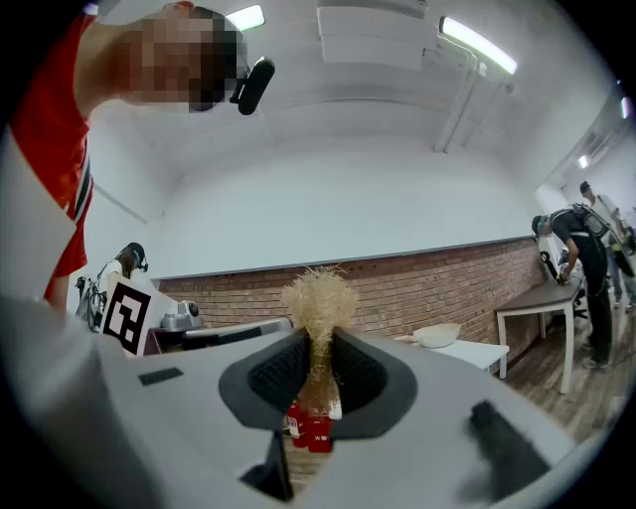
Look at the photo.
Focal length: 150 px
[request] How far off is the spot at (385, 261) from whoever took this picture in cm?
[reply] 122cm
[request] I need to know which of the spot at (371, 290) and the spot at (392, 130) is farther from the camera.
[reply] the spot at (392, 130)
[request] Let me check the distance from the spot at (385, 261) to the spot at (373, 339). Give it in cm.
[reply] 124cm
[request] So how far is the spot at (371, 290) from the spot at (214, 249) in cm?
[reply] 145cm
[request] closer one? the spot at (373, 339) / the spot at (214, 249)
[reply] the spot at (373, 339)
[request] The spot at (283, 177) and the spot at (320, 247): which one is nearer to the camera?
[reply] the spot at (320, 247)
